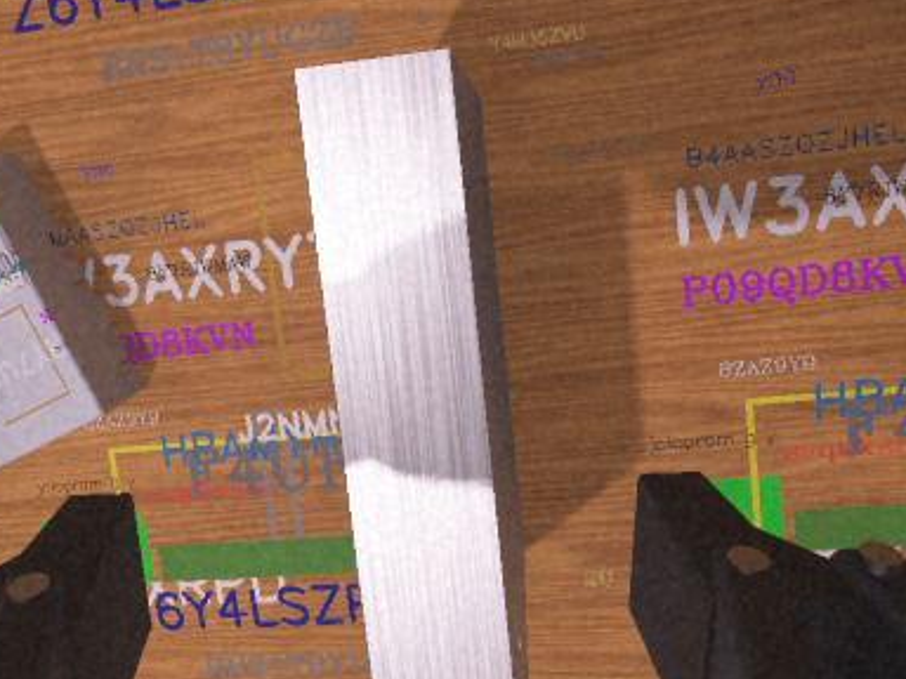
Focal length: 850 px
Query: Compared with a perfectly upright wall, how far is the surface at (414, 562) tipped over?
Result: ~90°
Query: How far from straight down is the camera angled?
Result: ~14°
